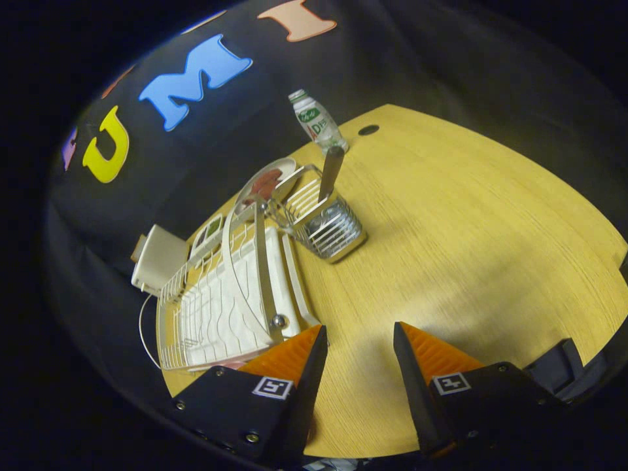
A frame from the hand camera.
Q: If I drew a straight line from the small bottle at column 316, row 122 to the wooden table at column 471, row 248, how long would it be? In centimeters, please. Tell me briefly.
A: That's roughly 37.1 centimetres.
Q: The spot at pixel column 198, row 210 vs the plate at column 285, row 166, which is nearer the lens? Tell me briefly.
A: The plate at column 285, row 166 is closer.
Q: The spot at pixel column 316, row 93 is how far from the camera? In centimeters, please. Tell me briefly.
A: That's 52.7 centimetres.
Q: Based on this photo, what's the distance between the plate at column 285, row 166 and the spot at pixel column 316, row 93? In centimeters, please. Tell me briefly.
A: Somewhere around 29.7 centimetres.
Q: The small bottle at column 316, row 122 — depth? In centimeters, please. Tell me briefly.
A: I'd estimate 36.9 centimetres.
